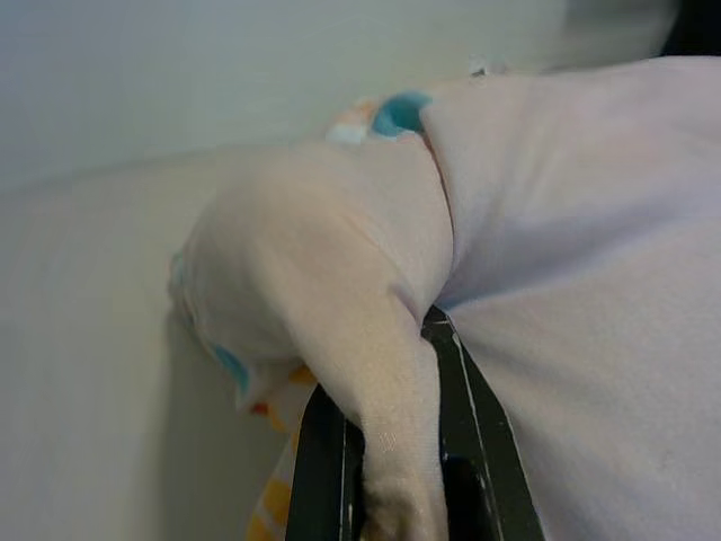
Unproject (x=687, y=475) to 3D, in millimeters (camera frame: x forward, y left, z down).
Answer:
(79, -55, 35)

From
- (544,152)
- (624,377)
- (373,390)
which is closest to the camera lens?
(373,390)

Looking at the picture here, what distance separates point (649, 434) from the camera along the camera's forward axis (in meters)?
0.082

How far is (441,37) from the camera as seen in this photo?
39.86 inches

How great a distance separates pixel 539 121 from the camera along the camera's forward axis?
126mm

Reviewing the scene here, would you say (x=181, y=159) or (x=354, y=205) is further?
(x=181, y=159)

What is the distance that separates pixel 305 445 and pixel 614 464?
5.3 centimetres

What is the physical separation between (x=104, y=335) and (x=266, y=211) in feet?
1.552

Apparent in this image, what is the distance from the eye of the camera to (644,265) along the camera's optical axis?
4.25 inches

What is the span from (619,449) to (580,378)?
0.015 metres

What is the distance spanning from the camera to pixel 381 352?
6.6 centimetres

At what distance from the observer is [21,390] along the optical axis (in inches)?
17.02

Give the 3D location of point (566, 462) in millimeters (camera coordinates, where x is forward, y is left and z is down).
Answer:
(82, -36, 34)

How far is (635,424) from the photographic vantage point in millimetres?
83

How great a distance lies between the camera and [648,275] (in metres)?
0.106

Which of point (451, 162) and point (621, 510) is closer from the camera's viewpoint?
point (621, 510)

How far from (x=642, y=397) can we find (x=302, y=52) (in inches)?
35.58

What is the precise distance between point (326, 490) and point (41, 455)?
1.426ft

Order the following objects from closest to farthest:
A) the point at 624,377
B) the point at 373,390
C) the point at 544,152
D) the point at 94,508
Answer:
the point at 373,390, the point at 624,377, the point at 544,152, the point at 94,508

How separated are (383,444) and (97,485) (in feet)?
1.307

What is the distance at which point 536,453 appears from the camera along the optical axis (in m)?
0.086

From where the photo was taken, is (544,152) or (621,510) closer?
(621,510)

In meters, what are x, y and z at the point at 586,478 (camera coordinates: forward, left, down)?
(0.079, -0.038, 0.036)
